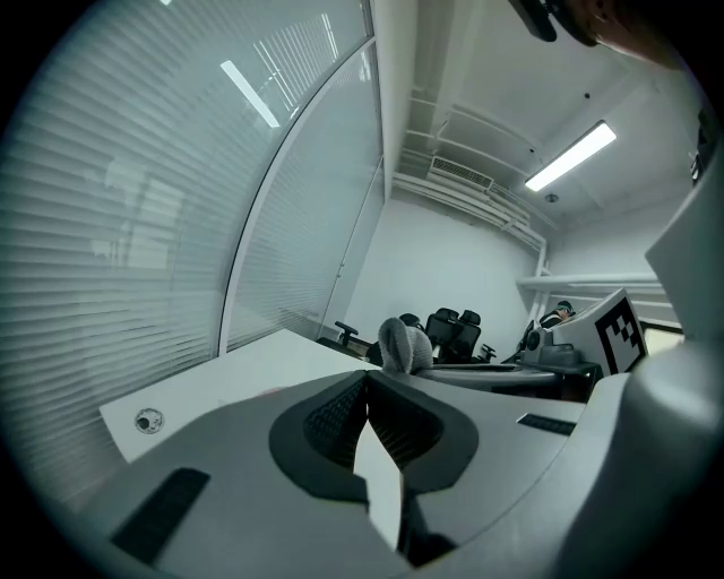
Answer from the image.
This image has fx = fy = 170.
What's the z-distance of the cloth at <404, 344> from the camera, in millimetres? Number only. 100
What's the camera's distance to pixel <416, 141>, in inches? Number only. 77.4
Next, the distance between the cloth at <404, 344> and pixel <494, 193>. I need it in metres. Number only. 2.971
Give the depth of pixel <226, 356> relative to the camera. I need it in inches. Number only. 17.3
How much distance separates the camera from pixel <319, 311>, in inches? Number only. 51.4
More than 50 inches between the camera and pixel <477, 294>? yes
